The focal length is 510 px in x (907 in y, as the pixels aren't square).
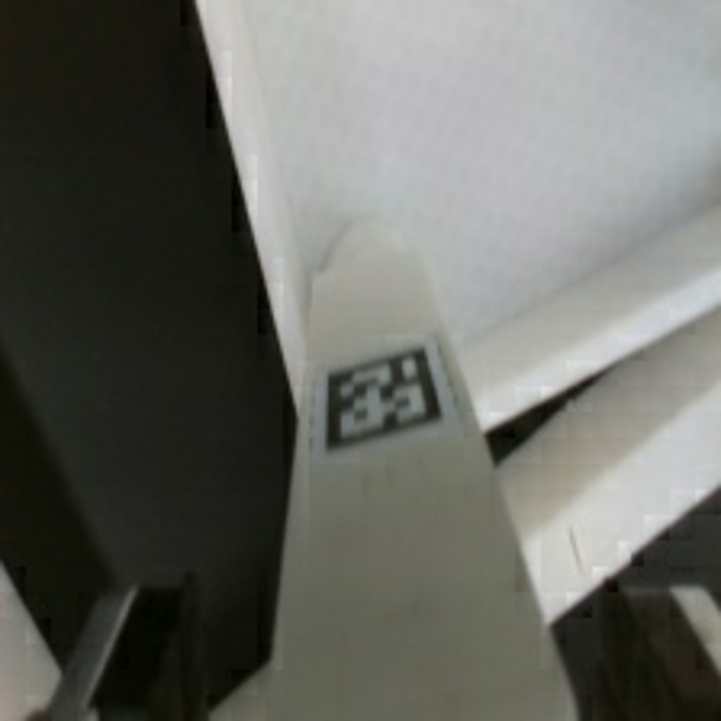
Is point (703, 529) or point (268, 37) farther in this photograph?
point (703, 529)

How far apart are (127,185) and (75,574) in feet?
0.292

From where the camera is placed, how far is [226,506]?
0.189 meters

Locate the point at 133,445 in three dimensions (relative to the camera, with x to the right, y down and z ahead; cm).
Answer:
(-8.3, 1.8, 18.3)

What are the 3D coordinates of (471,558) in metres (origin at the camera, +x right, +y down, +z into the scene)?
(0.013, 0.014, 0.063)

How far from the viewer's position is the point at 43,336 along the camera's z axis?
0.174 meters

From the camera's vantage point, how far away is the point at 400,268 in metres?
0.127

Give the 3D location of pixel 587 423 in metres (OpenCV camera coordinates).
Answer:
(0.076, 0.013, 0.175)

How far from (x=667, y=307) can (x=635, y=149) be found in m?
0.033

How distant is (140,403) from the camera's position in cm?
18.0

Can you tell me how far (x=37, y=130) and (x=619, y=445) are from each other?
0.628 feet

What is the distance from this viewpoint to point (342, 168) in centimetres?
16.3

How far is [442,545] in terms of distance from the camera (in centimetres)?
6.6

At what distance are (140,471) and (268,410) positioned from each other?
0.049 m

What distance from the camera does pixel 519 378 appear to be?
0.500ft

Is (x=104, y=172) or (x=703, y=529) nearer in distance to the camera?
(x=104, y=172)

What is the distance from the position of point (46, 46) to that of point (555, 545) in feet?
0.590

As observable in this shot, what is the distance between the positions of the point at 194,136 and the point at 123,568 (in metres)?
0.097

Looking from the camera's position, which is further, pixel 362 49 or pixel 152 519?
pixel 152 519

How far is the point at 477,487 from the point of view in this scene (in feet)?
0.234

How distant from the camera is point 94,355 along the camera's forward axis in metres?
0.175
